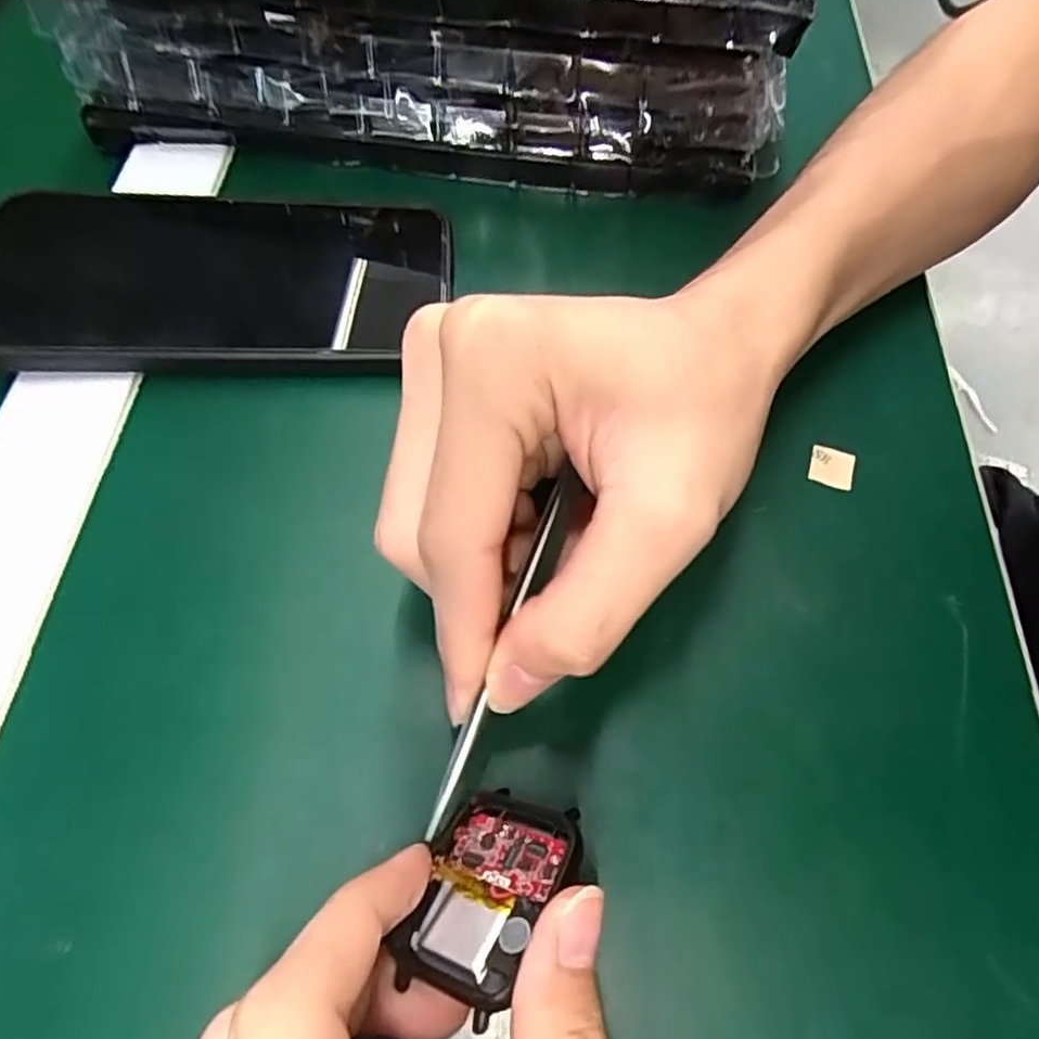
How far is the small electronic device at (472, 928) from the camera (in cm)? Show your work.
Edge pixels: (538, 805), (435, 990)
Real size: about 5.1 cm
Apparent size = sqrt((538 - 435)^2 + (990 - 805)^2) = 212 px
Focal length: about 670 px
Depth = focal length * real size / apparent size = 670 * 5.1 / 212 = 16.1 cm
